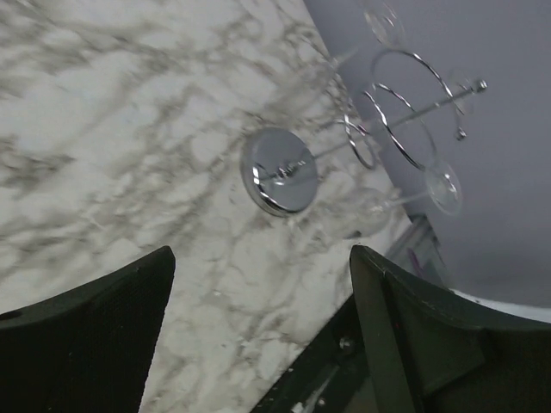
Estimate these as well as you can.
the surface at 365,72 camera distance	73.2cm
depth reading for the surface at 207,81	50.8cm
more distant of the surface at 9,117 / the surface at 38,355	the surface at 9,117
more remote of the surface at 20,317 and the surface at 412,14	the surface at 412,14
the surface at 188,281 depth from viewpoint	42.2cm
